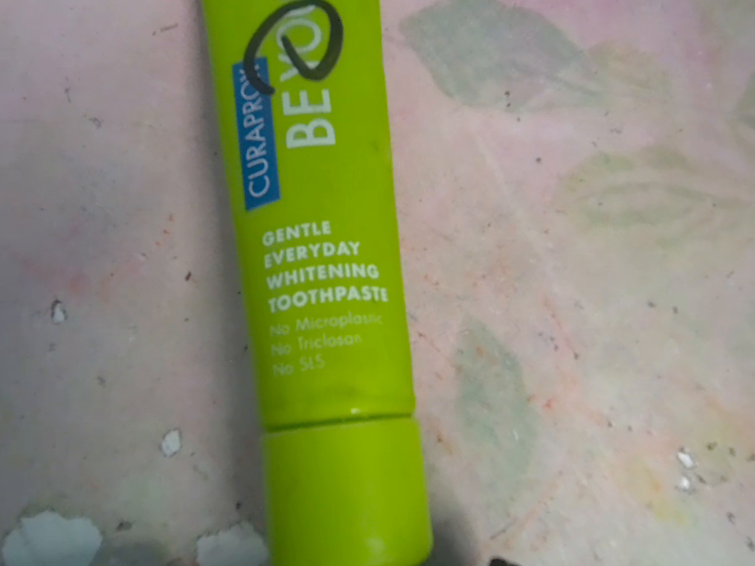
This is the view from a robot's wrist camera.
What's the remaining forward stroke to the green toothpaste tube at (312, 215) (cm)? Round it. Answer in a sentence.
Counting only the direction the gripper points, the green toothpaste tube at (312, 215) is ahead of the jaw tips by 3 cm.
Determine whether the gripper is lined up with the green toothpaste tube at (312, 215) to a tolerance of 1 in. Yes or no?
No
